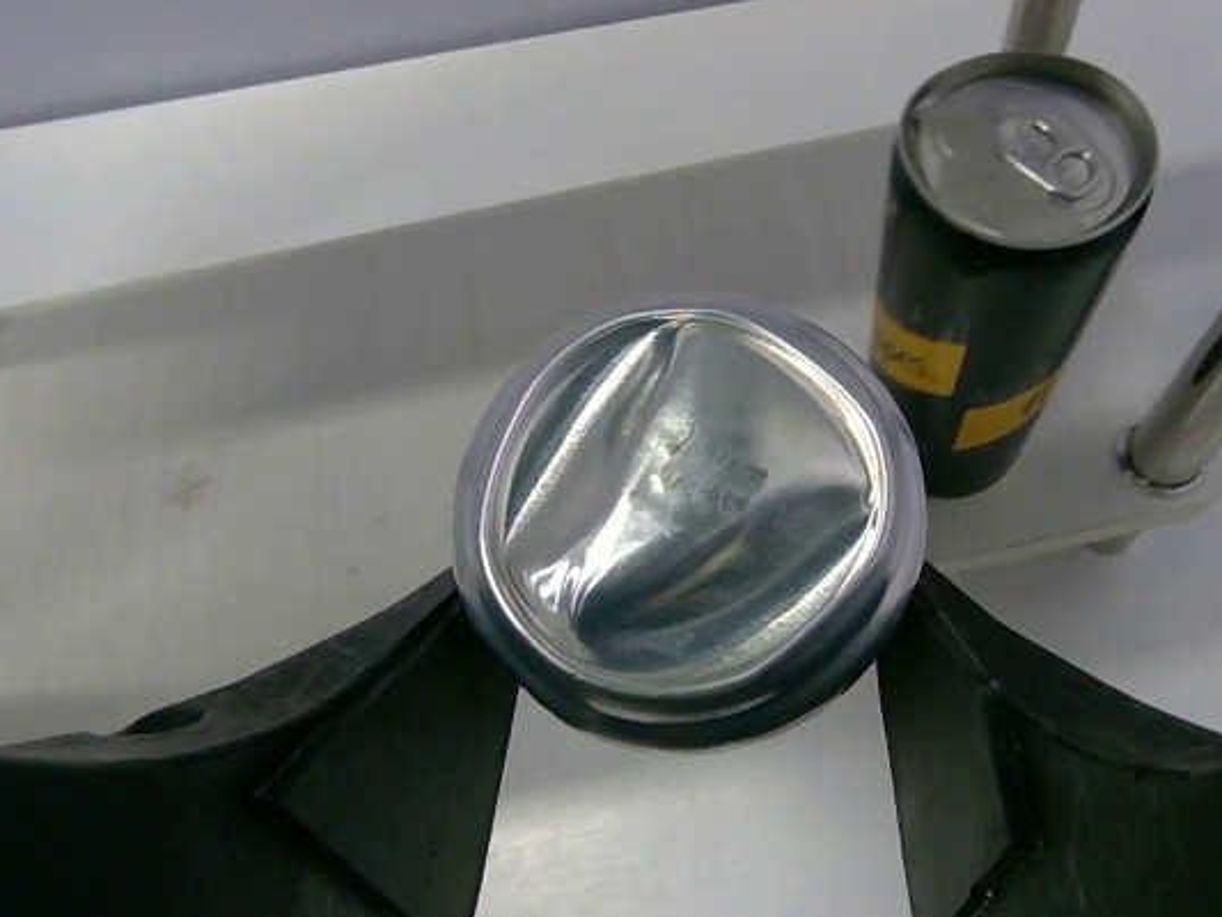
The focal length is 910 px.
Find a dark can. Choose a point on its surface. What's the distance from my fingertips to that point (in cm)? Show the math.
Where the fingertips would meet: at (699, 563), depth ≈ 14.9 cm
Dark can: at (1025, 152), depth ≈ 19.7 cm
Ahead = object depth − fingertip depth = 19.7 − 14.9 = 4.8 cm
Right of the fingertips ≈ 7.0 cm
Down from the fingertips ≈ -8.4 cm
Distance = √(ahead² + right² + down²) = √(4.8² + 7.0² + (-8.4)²) = 11.9 cm
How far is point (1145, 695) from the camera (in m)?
0.34
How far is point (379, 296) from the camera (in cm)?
37.2
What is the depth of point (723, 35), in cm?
51.8
